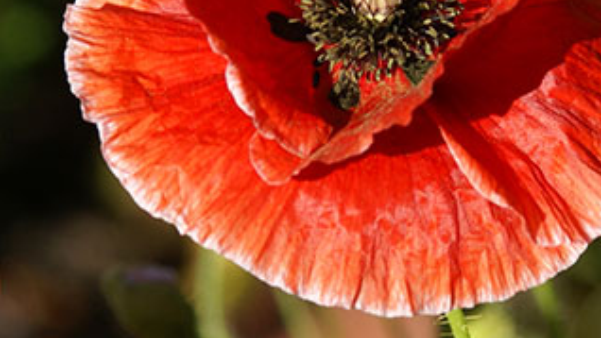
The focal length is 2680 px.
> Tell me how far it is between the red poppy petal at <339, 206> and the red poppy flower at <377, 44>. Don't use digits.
three centimetres
